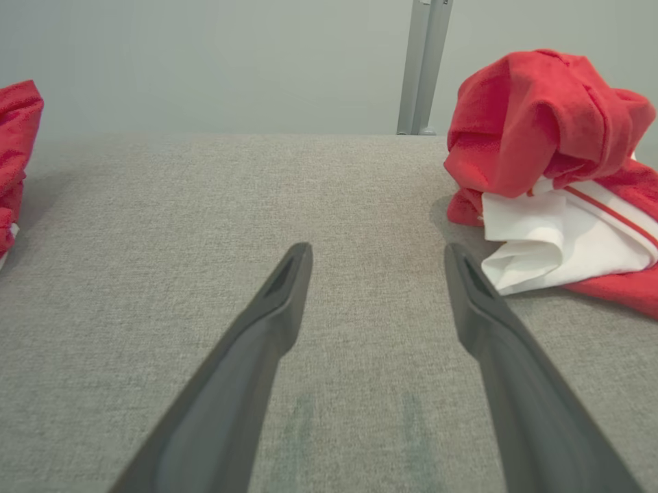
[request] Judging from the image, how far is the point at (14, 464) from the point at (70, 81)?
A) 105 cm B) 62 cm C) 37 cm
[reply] B
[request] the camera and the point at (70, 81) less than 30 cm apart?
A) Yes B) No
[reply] B
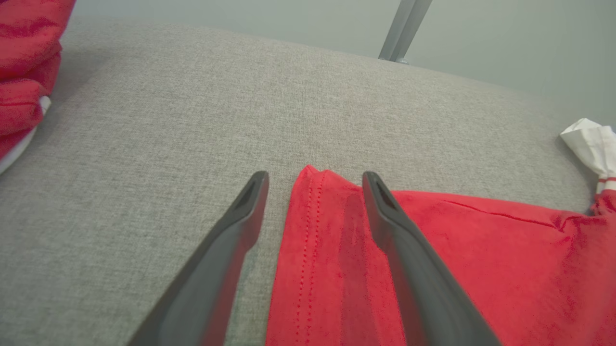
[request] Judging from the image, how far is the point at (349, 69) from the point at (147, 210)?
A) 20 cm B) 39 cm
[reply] A
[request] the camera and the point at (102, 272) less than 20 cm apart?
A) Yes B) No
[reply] A
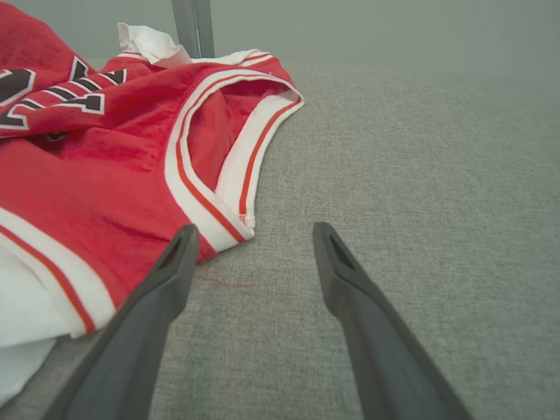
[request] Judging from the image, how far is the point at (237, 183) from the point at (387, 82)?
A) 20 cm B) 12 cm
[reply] A
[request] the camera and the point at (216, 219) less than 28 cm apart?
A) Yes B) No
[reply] A
